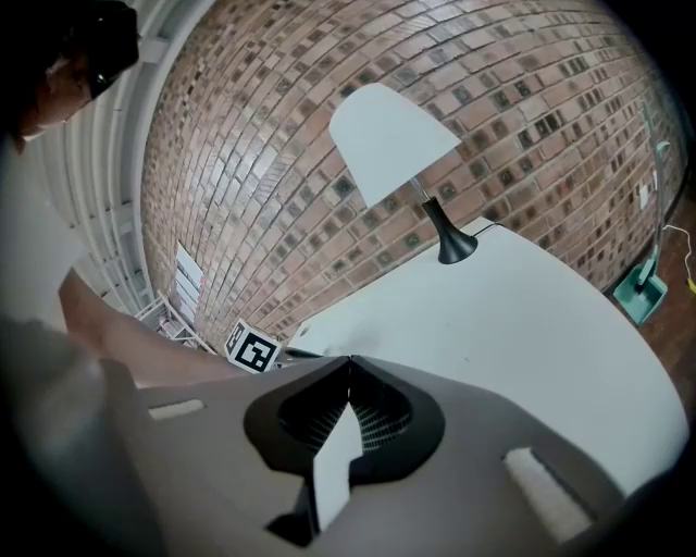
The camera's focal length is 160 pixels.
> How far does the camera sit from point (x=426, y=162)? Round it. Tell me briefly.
I'd estimate 19 centimeters.
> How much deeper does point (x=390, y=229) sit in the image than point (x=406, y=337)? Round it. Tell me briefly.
by 19 centimeters
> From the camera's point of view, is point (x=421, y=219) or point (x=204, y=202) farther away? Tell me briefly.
Point (x=204, y=202) is further away.
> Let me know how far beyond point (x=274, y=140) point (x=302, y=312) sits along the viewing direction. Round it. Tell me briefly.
Approximately 35 centimeters.
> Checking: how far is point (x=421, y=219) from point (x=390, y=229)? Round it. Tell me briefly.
~9 centimeters
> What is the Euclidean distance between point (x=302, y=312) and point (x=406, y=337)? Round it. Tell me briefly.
Roughly 57 centimeters in a straight line.
